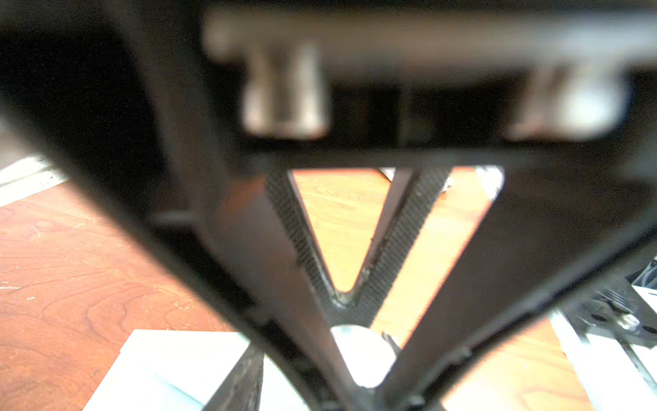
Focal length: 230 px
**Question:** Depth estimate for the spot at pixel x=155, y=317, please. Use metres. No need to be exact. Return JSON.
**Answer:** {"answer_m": 0.21}

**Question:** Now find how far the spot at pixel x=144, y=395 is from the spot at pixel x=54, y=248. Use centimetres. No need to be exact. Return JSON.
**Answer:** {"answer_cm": 25}

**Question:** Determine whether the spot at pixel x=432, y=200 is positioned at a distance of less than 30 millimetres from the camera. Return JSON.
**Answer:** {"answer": false}

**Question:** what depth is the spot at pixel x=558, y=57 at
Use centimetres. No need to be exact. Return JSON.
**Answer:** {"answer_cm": 2}

